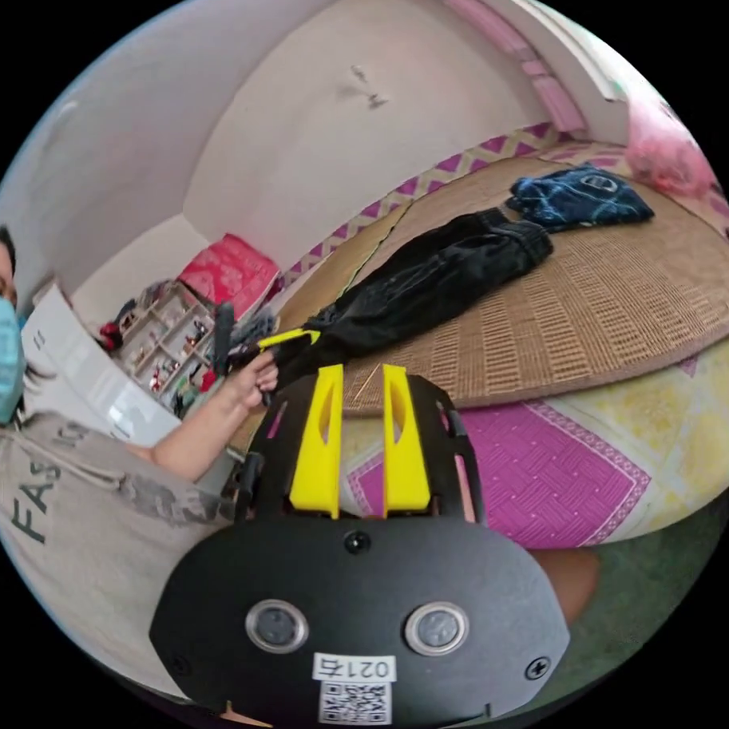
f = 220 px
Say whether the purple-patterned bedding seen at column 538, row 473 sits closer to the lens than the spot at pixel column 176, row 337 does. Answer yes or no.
Yes.
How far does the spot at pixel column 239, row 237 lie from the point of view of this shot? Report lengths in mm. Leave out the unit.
2781
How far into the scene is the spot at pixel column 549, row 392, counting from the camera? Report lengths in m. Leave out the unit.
0.200
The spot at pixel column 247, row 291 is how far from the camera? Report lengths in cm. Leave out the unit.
277.6
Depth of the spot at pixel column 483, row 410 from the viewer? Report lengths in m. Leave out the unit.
0.253
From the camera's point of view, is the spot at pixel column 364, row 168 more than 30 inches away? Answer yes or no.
Yes.
